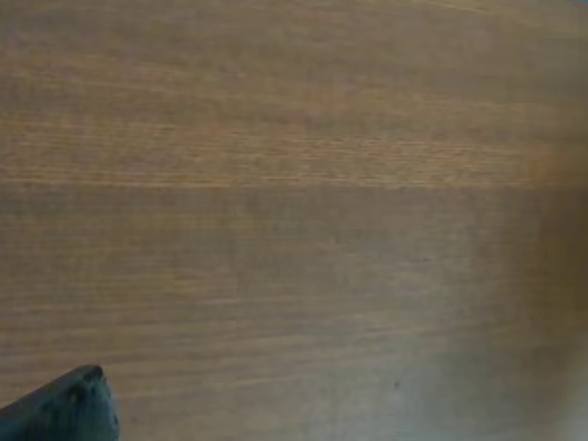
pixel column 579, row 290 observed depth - 42.2 centimetres.
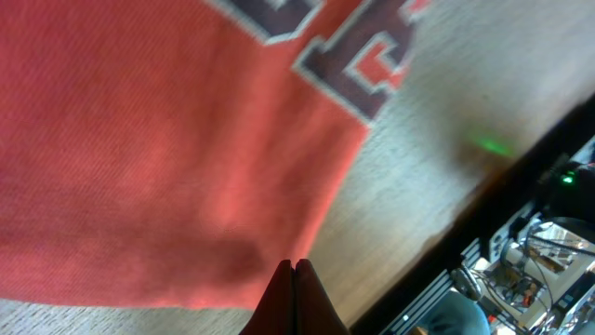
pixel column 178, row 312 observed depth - 16.6 centimetres.
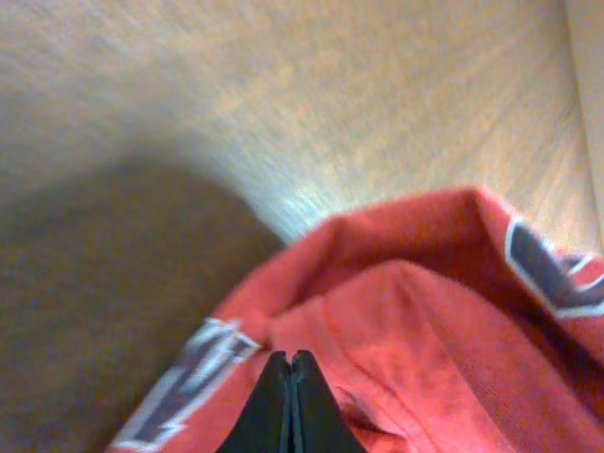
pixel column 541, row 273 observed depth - 10.5 centimetres.
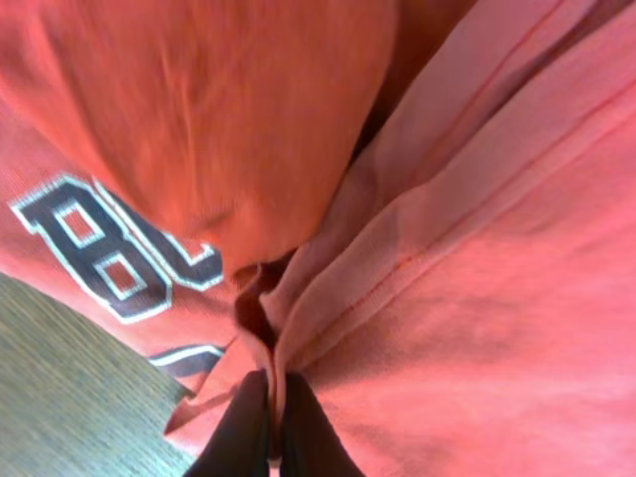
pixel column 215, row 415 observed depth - 12.8 centimetres.
